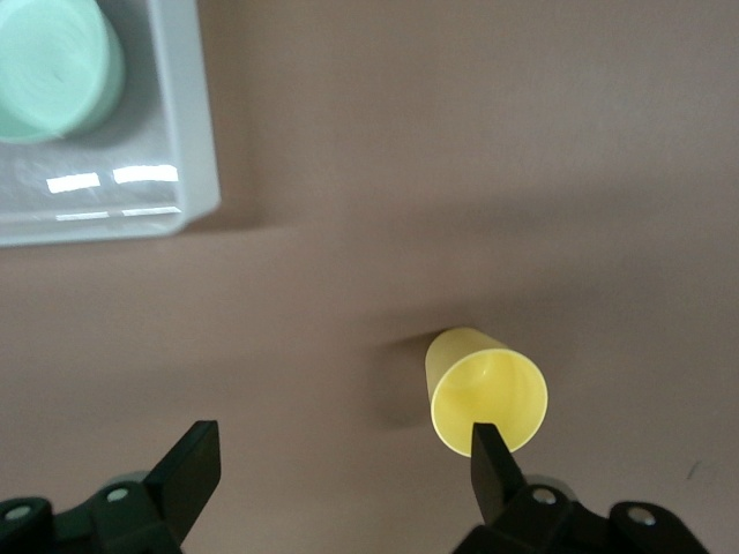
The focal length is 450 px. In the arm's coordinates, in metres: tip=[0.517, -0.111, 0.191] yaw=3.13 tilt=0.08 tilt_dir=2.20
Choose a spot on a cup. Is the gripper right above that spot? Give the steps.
Cup: pixel (480, 381)
Spot straight below the gripper: (348, 324)
Offset right in the image ≈ 0.105 m
Offset up in the image ≈ -0.048 m
Image right, in the arm's axes = (cos(yaw), sin(yaw)) = (cos(3.13), sin(3.13)) = (-1.000, 0.012)
Image up, in the arm's axes = (-sin(yaw), cos(yaw)) = (-0.012, -1.000)
Move = offset right · image right + offset up · image up = 0.105 · (-1.000, 0.012) + (-0.048) · (-0.012, -1.000) = (-0.104, 0.049) m
New position = tip + move = (0.517, -0.111) + (-0.104, 0.049) = (0.413, -0.062) m
Length of the move = √((-0.104)² + 0.049²) = 0.115 m
Lined up (within 0.02 m)? 0.115 ≥ 0.02, so no
